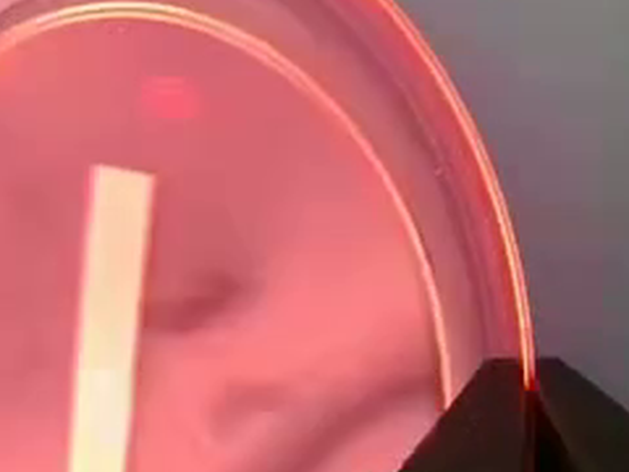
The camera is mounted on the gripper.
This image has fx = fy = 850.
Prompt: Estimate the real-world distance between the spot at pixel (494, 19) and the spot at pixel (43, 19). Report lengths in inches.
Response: 2.9

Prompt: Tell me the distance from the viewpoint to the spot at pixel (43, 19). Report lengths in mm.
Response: 144

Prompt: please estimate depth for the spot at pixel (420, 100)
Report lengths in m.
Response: 0.115

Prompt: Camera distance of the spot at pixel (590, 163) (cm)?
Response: 10.6

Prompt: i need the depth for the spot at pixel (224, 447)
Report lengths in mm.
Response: 135

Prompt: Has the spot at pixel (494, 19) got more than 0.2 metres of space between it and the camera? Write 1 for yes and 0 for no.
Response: 0

